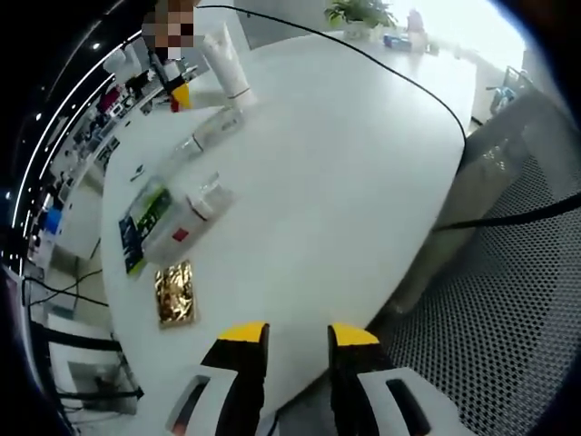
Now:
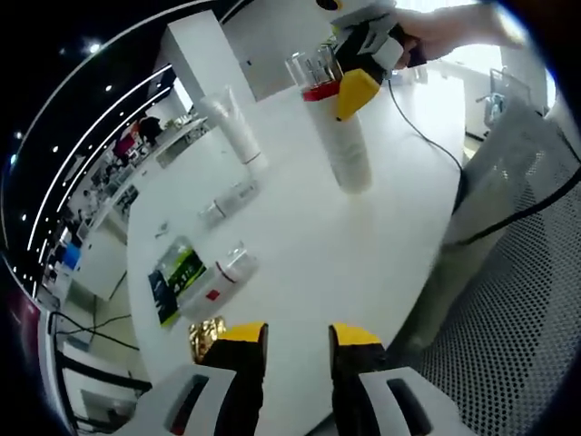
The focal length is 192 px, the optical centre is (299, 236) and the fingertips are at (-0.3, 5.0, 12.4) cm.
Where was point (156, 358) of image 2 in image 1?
[123, 312]
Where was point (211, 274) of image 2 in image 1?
[180, 211]
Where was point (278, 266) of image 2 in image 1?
[256, 201]
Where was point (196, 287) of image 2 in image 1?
[162, 226]
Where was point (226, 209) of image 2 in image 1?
[205, 143]
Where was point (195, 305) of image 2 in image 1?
[160, 248]
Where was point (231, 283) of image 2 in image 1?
[201, 221]
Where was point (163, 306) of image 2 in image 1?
[131, 253]
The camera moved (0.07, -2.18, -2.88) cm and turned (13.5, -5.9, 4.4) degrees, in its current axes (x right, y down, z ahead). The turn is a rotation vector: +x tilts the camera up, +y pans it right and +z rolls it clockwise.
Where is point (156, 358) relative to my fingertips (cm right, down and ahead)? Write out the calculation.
Same point in image 1: (123, 312)
Lens distortion: too large to triangulate
Depth by eye: about 18.2 cm
Right of the camera: about -21.3 cm
Down from the camera: about 18.1 cm
From the fingertips = (right, down, depth) - fingertips = (-21.3, 18.1, 18.2) - (-0.3, 5.0, 12.4) = (-21.0, 13.1, 5.8) cm
Would the fingertips close on that exact spot? no
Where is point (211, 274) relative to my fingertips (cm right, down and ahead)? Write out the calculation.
Same point in image 1: (180, 211)
Lens distortion: too large to triangulate
Depth by eye: about 20.3 cm
Right of the camera: about -10.1 cm
Down from the camera: about 4.4 cm
From the fingertips = (right, down, depth) - fingertips = (-10.1, 4.4, 20.3) - (-0.3, 5.0, 12.4) = (-9.8, -0.6, 7.9) cm
Would the fingertips close on that exact spot? no
